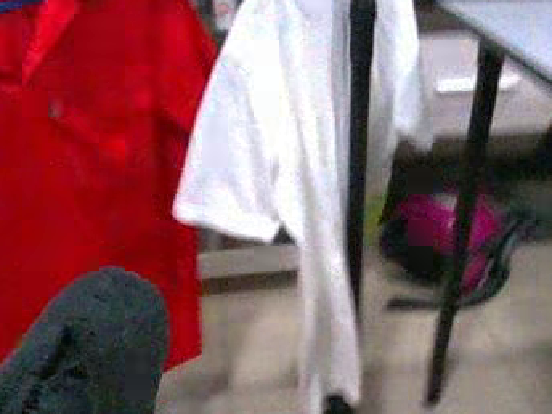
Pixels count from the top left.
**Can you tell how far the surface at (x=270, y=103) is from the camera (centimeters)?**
66.2 centimeters

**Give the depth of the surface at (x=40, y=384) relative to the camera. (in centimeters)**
7.0 centimeters

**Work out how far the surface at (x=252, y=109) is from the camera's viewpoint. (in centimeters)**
65.5 centimeters

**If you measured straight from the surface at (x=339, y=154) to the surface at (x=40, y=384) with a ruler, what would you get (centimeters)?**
75.2 centimeters

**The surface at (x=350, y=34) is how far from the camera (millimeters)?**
746 millimeters

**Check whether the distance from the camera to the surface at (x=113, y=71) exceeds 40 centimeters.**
Yes

